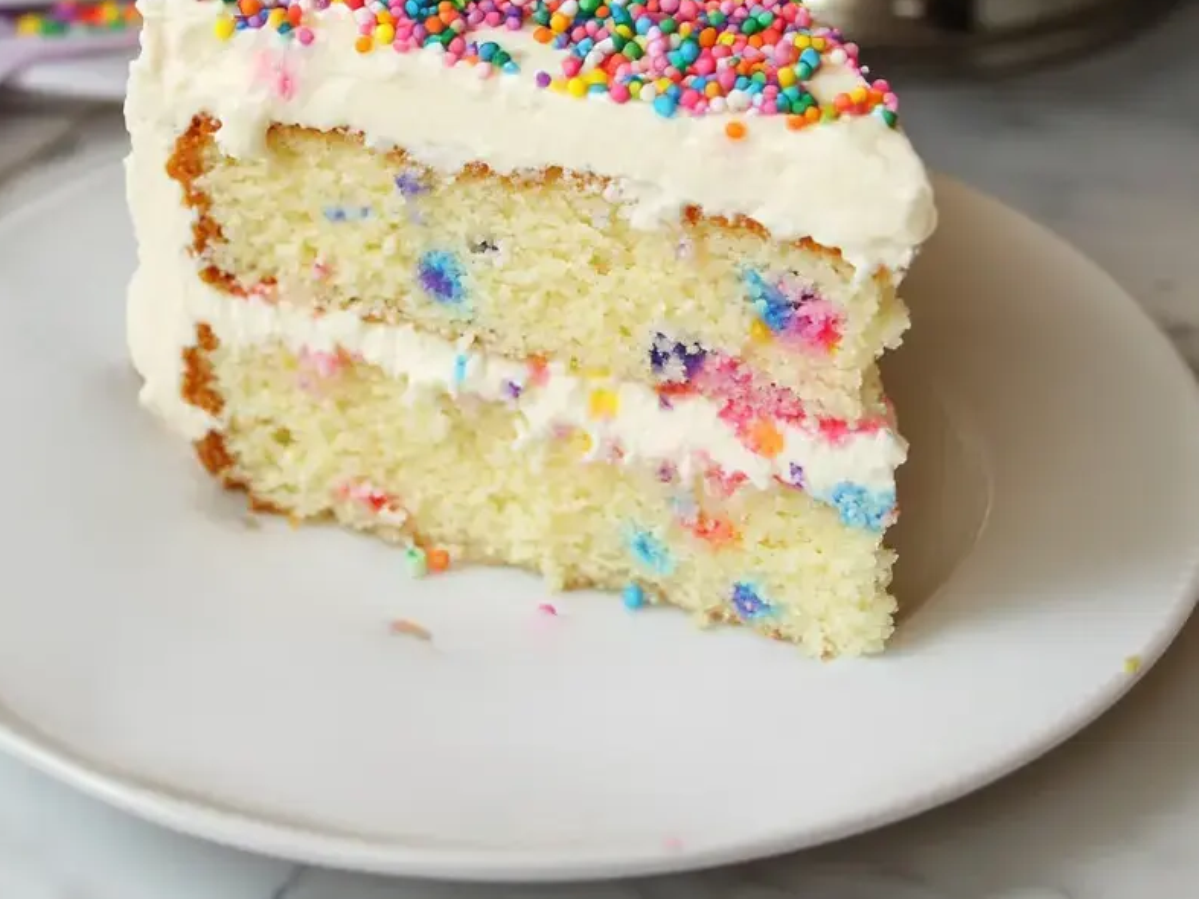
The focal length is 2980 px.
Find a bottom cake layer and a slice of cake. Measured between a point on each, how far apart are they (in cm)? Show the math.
Bottom cake layer: at (530, 495), depth ≈ 41.3 cm
Slice of cake: at (535, 233), depth ≈ 39.6 cm
Difference in the image plane ≈ 3.6 cm
Depth difference = 41.3 - 39.6 = 1.7 cm
Straight-line distance = √(difference in the image plane² + depth difference²) = √(3.6² + 1.7²) = 4.0 cm
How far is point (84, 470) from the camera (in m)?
0.413
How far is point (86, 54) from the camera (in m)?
0.516
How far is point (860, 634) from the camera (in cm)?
38.7
